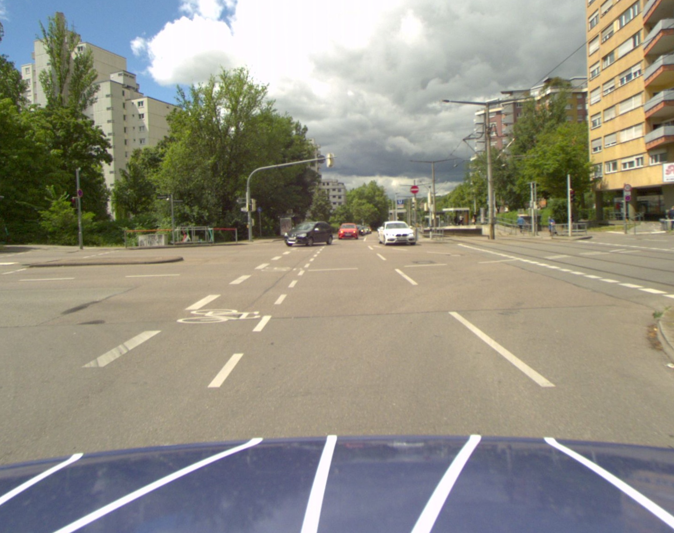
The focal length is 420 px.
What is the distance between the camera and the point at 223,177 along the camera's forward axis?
39.1m

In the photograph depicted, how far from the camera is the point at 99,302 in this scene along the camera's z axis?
935cm

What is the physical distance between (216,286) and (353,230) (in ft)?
86.4

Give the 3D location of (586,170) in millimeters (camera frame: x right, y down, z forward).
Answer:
(26776, -10455, 45209)

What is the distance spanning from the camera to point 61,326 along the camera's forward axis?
7359 mm

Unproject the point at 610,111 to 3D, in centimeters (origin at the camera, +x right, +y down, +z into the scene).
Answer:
(2862, -1635, 4342)

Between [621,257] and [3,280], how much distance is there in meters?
20.9

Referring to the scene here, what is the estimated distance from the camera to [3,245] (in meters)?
22.6

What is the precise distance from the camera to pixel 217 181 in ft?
121

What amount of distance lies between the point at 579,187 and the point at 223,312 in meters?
48.2

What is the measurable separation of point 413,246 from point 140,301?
16842 millimetres

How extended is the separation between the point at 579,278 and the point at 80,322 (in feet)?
36.4

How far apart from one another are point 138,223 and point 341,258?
1192 inches

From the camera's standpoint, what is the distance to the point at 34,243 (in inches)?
1065

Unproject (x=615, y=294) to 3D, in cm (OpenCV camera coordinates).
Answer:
(556, 53, 865)

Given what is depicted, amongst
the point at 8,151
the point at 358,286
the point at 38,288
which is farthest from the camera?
the point at 8,151

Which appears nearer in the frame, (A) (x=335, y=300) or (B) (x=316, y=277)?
(A) (x=335, y=300)

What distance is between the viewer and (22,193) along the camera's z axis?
28.3 meters

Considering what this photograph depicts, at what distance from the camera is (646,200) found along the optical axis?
4459 cm

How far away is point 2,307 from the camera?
9.14 m

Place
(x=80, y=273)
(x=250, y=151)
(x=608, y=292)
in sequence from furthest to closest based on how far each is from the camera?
1. (x=250, y=151)
2. (x=80, y=273)
3. (x=608, y=292)

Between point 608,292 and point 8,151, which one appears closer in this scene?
point 608,292

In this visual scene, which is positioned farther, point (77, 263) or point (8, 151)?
point (8, 151)
